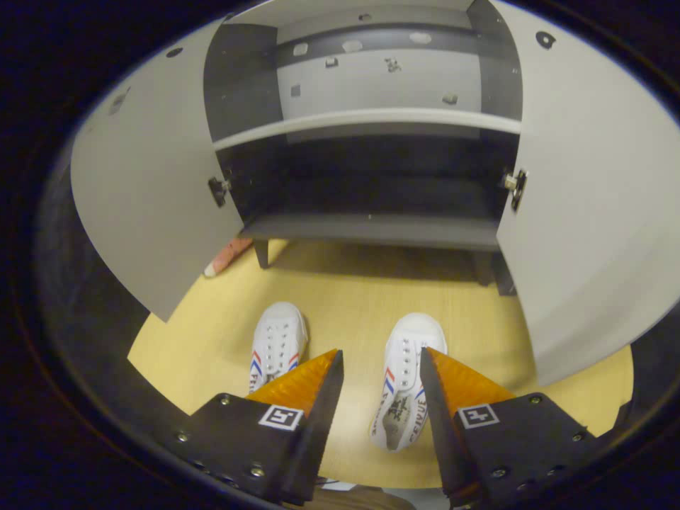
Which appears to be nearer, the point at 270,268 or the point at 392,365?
the point at 392,365

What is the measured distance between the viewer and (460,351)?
0.28 m

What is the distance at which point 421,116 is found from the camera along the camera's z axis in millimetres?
211

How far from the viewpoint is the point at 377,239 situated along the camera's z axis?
0.35 meters

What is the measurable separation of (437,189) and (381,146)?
0.741 feet

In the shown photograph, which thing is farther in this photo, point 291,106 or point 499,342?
point 291,106

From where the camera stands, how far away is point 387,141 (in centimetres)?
55.3

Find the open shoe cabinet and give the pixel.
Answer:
(366, 120)

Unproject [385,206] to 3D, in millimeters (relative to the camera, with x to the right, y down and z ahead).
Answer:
(87, -108, 431)

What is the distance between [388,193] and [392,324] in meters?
0.31

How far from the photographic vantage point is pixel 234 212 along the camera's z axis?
407 mm

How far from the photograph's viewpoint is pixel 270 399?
3.24 inches

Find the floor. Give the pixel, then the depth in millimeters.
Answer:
(346, 290), 428 millimeters

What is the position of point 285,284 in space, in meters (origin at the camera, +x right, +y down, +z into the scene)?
(-0.115, 0.068, 0.466)

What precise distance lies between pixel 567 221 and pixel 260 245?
0.51 m

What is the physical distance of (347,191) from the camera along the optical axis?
517mm

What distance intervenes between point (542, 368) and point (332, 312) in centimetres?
33.2

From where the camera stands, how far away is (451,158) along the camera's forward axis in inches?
20.70

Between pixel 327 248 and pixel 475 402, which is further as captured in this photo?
pixel 327 248
